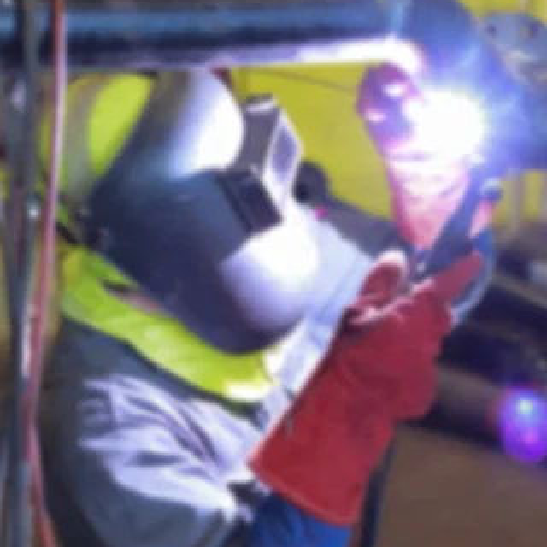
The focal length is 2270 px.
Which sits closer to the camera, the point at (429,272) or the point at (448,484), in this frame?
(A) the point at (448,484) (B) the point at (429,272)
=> B
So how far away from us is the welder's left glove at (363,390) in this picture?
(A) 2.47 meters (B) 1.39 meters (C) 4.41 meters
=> A
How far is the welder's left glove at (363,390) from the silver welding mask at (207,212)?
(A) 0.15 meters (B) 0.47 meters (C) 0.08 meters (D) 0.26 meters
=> D
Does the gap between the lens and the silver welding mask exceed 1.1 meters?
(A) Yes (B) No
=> A
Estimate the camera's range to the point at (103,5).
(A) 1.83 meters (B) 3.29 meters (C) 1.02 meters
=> A
